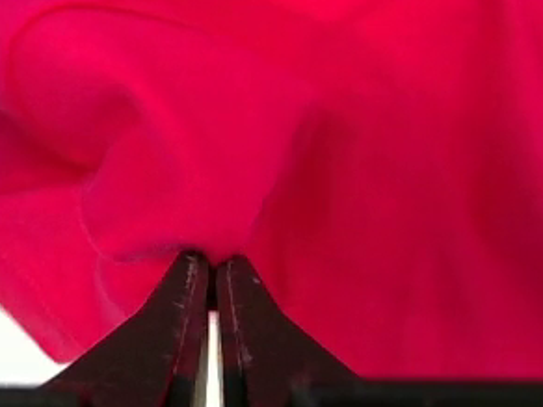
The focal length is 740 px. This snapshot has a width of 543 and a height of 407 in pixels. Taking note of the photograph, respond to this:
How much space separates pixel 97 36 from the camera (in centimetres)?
21.6

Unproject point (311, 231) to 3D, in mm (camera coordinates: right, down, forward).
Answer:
(13, 9, 250)

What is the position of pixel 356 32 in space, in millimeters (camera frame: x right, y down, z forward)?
(27, -56, 241)

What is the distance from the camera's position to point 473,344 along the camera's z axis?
0.836 ft

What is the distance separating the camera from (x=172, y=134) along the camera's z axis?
0.197m

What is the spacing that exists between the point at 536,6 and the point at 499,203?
64 millimetres

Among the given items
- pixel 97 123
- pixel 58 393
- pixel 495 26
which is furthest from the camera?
pixel 495 26

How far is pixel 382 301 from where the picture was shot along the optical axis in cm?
25.5

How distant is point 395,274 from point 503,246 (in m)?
0.036

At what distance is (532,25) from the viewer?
236 mm

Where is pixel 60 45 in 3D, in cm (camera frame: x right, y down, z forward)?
(-6.3, -4.7, 21.2)

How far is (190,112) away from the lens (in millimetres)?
206

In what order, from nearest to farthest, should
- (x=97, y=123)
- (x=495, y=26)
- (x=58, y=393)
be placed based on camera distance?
(x=58, y=393), (x=97, y=123), (x=495, y=26)

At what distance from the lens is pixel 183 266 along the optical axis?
13.0cm

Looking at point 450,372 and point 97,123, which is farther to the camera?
point 450,372

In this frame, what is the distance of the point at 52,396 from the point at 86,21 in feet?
0.669

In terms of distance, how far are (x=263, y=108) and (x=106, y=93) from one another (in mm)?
48

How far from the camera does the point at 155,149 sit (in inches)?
7.76

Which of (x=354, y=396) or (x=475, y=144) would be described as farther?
(x=475, y=144)

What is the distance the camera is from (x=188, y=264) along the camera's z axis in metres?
0.131

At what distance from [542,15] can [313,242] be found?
0.339 ft

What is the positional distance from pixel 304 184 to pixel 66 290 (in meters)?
0.084

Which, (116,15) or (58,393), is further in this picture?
(116,15)
